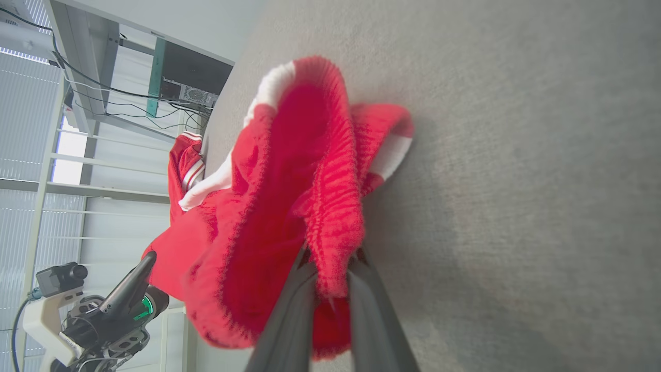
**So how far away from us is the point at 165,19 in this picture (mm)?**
688 mm

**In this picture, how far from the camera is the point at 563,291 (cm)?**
7.0 cm

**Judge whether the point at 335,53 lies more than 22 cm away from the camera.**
no

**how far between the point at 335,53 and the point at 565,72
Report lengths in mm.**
127 mm

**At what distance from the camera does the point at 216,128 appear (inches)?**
18.1 in

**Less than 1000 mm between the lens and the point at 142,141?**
no

